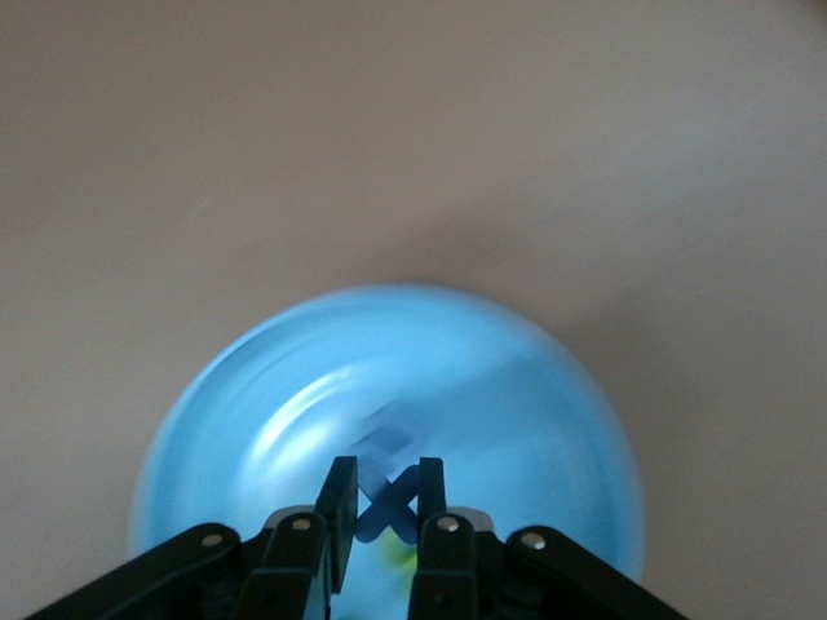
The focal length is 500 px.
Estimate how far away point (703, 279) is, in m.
0.229
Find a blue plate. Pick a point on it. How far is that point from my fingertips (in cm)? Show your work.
Where the fingertips would meet: at (386, 504), depth ≈ 16.4 cm
Blue plate: at (441, 371), depth ≈ 21.5 cm
Forward = object depth - fingertip depth = 21.5 - 16.4 = 5.1 cm
Right of the fingertips ≈ 2.0 cm
Down from the fingertips ≈ -3.8 cm
Distance = sqrt(forward^2 + right^2 + down^2) = sqrt(5.1^2 + 2.0^2 + (-3.8)^2) = 6.7 cm
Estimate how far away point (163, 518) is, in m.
0.202
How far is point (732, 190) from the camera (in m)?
0.230
